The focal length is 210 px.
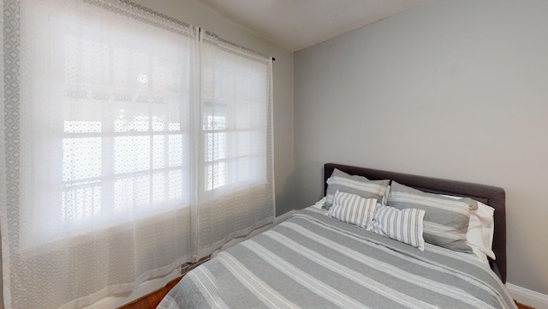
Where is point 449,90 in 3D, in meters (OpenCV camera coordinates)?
(1.56, -0.57, 1.85)

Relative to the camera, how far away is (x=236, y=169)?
7.53 feet

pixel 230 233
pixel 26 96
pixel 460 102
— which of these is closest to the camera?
pixel 26 96

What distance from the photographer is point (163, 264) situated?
1788 mm

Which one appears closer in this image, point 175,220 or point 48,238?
point 48,238

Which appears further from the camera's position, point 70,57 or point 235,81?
point 235,81

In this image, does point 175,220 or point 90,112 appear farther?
point 175,220

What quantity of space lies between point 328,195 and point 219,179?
3.81 feet

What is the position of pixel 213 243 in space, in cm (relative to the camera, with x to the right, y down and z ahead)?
(-61, 90, 212)

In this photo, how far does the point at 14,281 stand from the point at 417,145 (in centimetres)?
310

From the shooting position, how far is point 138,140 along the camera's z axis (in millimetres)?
1577

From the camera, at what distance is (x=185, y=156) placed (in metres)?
1.86

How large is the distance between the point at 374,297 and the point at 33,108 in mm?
2128

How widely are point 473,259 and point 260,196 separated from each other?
1.92 m

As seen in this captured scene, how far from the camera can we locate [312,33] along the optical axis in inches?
98.1

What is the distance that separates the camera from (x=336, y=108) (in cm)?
262

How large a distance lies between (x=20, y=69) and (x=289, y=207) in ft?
9.50

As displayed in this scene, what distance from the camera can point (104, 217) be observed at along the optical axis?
4.77 ft

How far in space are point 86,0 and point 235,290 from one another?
6.50ft

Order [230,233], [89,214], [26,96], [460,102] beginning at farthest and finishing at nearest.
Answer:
1. [230,233]
2. [460,102]
3. [89,214]
4. [26,96]

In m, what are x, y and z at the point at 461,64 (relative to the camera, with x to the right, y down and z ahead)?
(1.61, -0.77, 1.79)

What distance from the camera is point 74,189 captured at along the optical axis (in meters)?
1.33

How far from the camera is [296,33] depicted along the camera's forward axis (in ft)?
8.11
